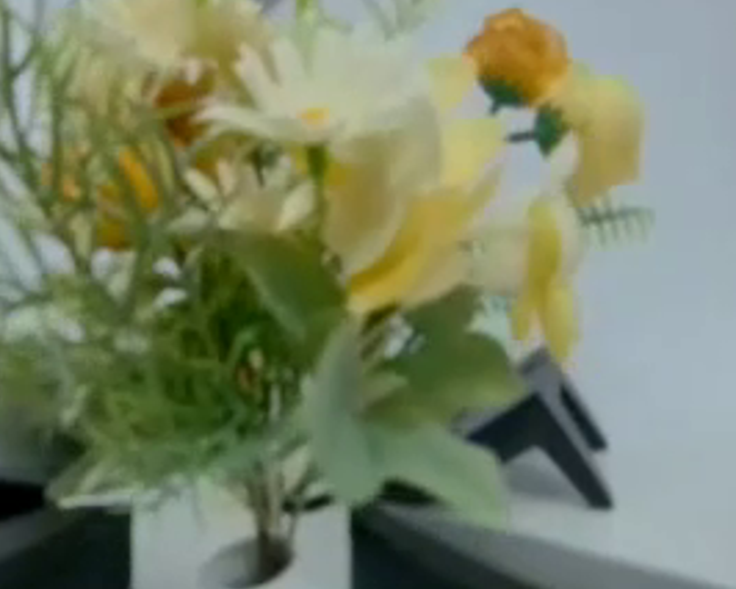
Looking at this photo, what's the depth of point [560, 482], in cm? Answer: about 32.7 cm
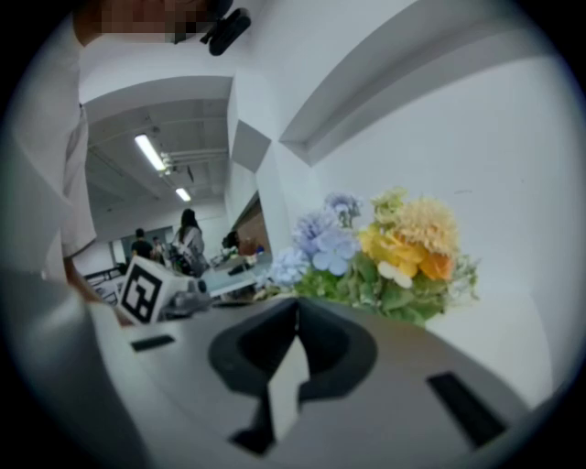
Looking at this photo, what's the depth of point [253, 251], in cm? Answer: about 130.3 cm
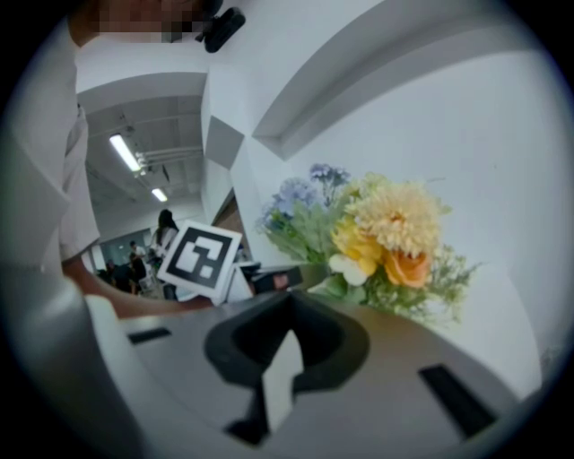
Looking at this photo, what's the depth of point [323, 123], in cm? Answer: about 45.3 cm
